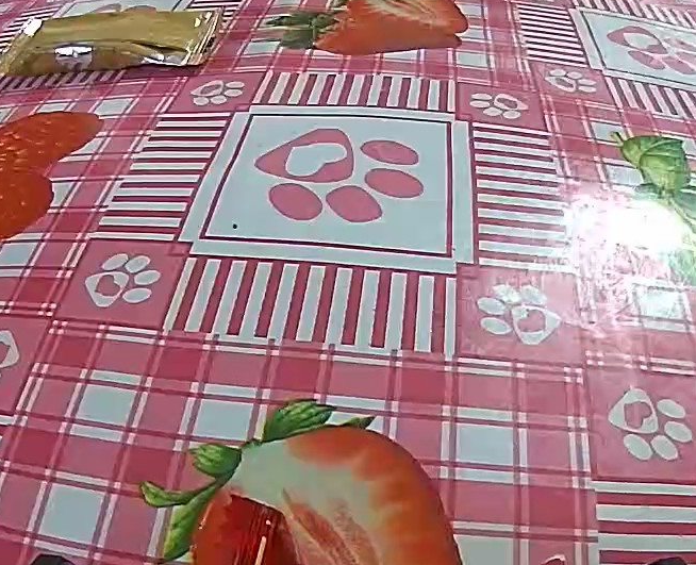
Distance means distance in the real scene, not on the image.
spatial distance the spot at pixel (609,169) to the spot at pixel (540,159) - 2 cm
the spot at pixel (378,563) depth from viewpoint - 11 cm
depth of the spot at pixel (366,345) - 14 cm
